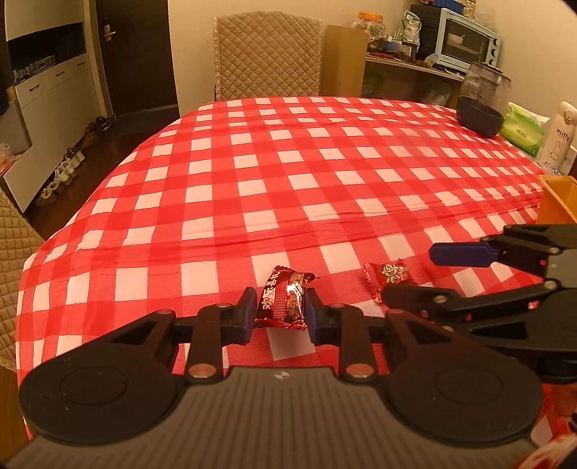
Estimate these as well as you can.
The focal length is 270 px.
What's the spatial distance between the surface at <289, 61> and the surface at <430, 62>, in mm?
Around 663 millimeters.
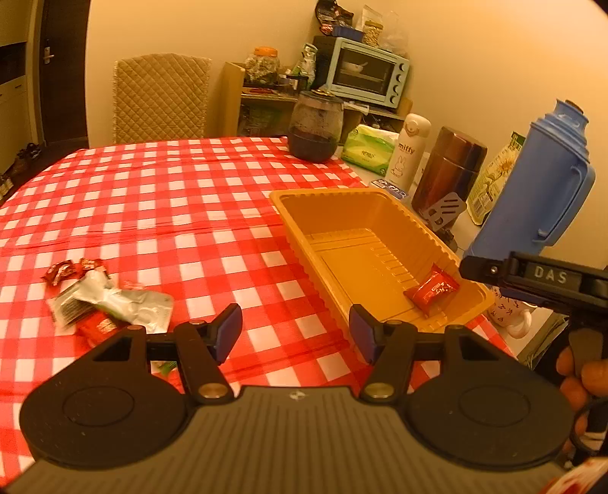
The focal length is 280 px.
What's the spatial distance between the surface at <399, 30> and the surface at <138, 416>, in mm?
Around 1676 millimeters.
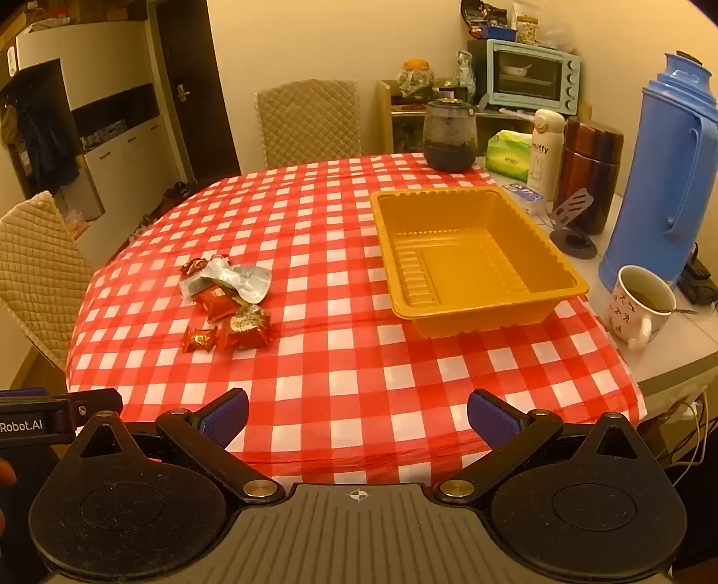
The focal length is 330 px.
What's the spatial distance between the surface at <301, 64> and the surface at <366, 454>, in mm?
Around 1600 millimeters.
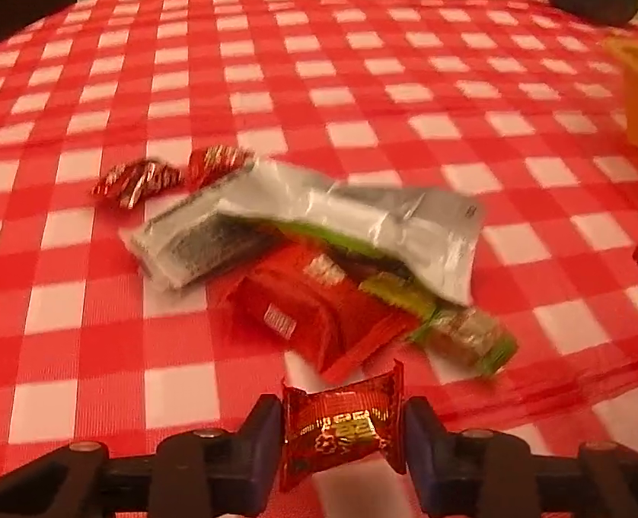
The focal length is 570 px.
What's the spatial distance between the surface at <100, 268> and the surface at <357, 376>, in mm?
Around 130 millimeters.
